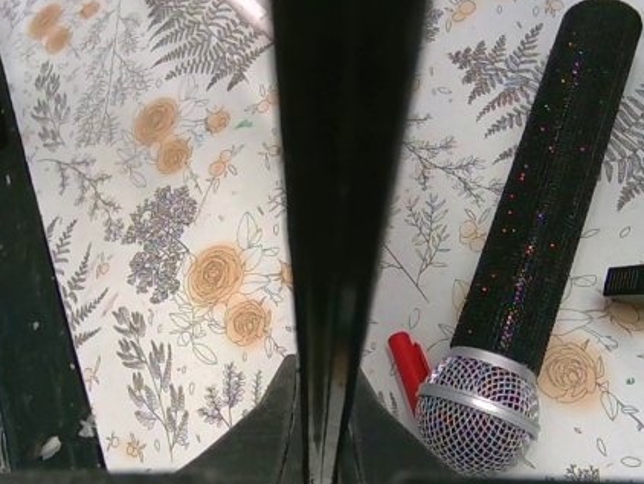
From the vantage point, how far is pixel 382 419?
0.329 ft

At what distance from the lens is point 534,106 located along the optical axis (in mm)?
291

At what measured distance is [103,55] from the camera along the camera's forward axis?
510 millimetres

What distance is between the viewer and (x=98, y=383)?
1.199 ft

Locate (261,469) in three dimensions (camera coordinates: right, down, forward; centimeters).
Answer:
(-0.8, 3.0, 7.8)

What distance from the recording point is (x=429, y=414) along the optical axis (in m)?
0.235

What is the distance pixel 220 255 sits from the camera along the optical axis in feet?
1.210

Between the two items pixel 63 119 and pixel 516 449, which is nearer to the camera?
pixel 516 449

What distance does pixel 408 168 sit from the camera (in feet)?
1.119

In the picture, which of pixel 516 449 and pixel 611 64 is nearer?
pixel 516 449

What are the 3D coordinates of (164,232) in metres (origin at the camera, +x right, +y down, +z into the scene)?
(-0.103, -0.005, 0.397)

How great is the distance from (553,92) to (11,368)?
374 millimetres

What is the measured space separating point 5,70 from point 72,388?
33.9cm

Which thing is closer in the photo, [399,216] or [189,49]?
[399,216]

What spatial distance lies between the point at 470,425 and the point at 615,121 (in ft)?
0.578

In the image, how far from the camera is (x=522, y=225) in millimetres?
258

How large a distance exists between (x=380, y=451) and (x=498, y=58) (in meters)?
0.308

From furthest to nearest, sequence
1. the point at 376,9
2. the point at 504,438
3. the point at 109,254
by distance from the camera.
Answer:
the point at 109,254
the point at 504,438
the point at 376,9

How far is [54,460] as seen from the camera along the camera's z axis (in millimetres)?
356

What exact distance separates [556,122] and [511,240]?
0.060 metres

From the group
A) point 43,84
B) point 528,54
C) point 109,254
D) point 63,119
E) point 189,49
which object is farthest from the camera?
point 43,84

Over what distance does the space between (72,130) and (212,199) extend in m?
0.168

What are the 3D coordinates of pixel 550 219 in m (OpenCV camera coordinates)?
(0.097, -0.010, 0.255)
